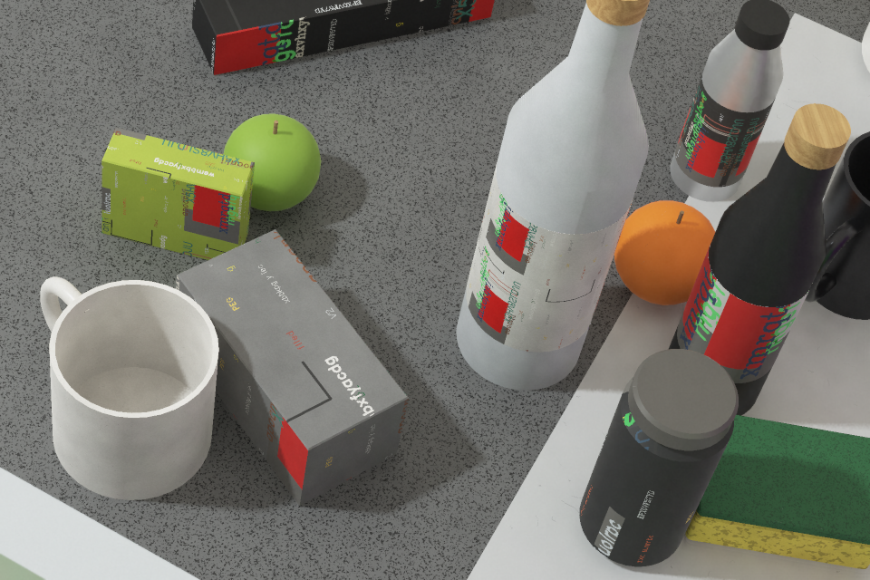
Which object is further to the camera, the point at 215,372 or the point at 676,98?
the point at 676,98

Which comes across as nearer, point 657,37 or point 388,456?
point 388,456

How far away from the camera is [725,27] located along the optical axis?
4.483 ft

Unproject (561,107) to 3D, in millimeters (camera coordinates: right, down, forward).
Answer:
(64, -92, 996)

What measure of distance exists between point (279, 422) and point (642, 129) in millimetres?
251

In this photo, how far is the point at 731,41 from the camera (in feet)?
3.868

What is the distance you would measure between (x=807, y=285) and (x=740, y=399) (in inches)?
4.20

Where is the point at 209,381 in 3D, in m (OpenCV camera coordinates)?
(-0.119, 0.048, 1.038)

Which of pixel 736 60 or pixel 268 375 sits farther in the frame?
pixel 736 60

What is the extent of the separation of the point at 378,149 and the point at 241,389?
0.756ft

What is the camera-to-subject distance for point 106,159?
1.134 metres

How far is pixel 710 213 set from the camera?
1.261m

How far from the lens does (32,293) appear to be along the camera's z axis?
115.6 centimetres

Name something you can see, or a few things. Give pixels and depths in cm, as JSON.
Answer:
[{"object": "bottle", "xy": [765, 256], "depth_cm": 104.8}]

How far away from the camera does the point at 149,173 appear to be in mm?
1134

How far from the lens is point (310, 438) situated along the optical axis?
1.051m

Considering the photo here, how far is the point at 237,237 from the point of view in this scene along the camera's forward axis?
1163 mm

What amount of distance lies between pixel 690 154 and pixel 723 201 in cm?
4.5
